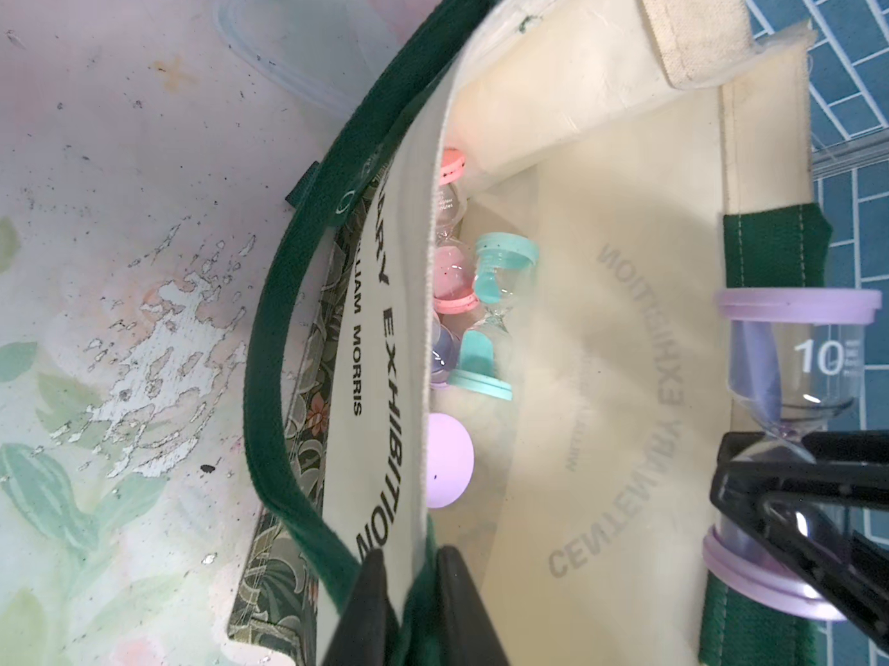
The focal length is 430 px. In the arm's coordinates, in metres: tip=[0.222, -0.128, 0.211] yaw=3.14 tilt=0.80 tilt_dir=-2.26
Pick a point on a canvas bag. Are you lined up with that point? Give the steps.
Canvas bag: at (616, 108)
Going straight down, the gripper lands at: (236, 418)
Error right in the image ≈ 0.119 m
Error up in the image ≈ 0.138 m
Image right, in the arm's axes = (cos(yaw), sin(yaw)) = (cos(3.14), sin(3.14)) = (-1.000, 0.002)
Image up, in the arm's axes = (-sin(yaw), cos(yaw)) = (-0.002, -1.000)
Move = error right × image right + error up × image up = 0.119 × (-1.000, 0.002) + 0.138 × (-0.002, -1.000) = (-0.119, -0.138) m
Target = tip + move = (0.222, -0.128) + (-0.119, -0.138) = (0.103, -0.266) m
Distance to move = √((-0.119)² + (-0.138)²) = 0.182 m
Lined up (within 0.02 m)? 0.182 ≥ 0.02, so no
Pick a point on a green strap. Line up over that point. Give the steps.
Green strap: at (774, 242)
Going straight down, the gripper lands at: (236, 418)
Error right in the image ≈ 0.174 m
Error up in the image ≈ 0.080 m
Image right, in the arm's axes = (cos(yaw), sin(yaw)) = (cos(3.14), sin(3.14)) = (-1.000, 0.002)
Image up, in the arm's axes = (-sin(yaw), cos(yaw)) = (-0.002, -1.000)
Move = error right × image right + error up × image up = 0.174 × (-1.000, 0.002) + 0.080 × (-0.002, -1.000) = (-0.174, -0.080) m
Target = tip + move = (0.222, -0.128) + (-0.174, -0.080) = (0.048, -0.208) m
Distance to move = √((-0.174)² + (-0.080)²) = 0.192 m
Already lined up (within 0.02 m)? 0.192 ≥ 0.02, so no
